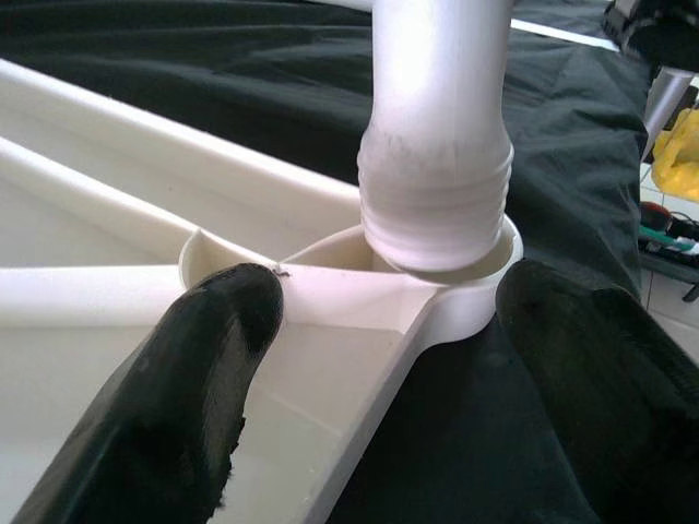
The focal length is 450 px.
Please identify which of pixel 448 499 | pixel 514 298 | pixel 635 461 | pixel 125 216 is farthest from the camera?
pixel 125 216

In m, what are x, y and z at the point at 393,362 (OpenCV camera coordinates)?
(0.014, 0.033, 0.147)

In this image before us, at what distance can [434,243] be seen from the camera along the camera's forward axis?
14.0cm

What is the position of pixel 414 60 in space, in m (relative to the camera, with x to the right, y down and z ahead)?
(0.016, -0.051, 0.111)

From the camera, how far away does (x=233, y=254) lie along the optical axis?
173 millimetres

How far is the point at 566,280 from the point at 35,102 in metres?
0.332

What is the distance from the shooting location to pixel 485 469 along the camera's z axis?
0.472 ft

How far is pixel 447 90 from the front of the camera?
11.3 cm

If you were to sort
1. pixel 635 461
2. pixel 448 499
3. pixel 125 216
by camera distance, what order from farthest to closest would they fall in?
1. pixel 125 216
2. pixel 448 499
3. pixel 635 461

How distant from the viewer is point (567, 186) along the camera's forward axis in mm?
268

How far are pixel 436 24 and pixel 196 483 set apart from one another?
4.14 inches

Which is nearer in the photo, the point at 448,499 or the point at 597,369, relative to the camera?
the point at 597,369

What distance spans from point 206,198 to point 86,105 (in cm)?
11.2

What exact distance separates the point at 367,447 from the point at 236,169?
0.501 ft

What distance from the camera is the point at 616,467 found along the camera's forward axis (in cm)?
6.6

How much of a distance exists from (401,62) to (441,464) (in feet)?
0.403

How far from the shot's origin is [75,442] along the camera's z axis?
57 mm

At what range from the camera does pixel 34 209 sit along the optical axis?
0.732 ft

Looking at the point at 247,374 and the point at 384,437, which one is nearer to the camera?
the point at 247,374

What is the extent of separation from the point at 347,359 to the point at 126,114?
0.202 m

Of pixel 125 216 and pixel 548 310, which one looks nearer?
pixel 548 310

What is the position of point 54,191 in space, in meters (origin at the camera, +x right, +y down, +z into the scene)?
(-0.152, -0.036, 0.225)

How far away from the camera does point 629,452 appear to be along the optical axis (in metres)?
0.063
